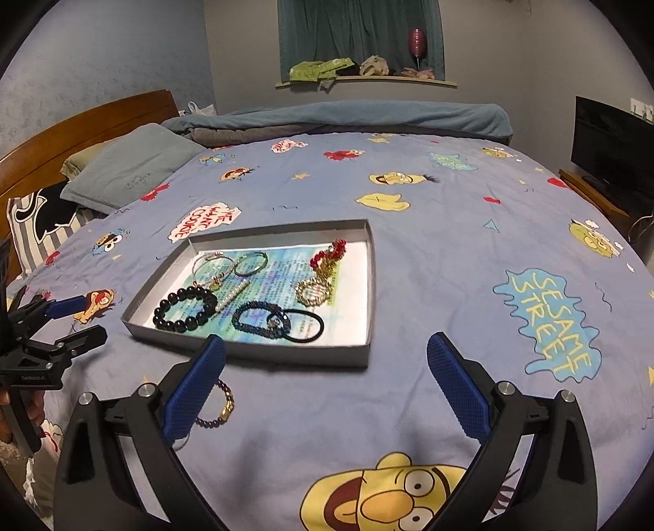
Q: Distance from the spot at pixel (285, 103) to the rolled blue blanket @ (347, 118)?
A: Roughly 132.7 centimeters
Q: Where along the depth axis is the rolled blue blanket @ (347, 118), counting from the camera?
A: Roughly 100.5 centimeters
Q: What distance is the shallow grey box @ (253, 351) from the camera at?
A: Roughly 19.7 centimeters
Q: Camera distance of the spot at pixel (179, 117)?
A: Roughly 113.4 centimeters
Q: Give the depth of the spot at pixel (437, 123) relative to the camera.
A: Roughly 89.7 centimeters
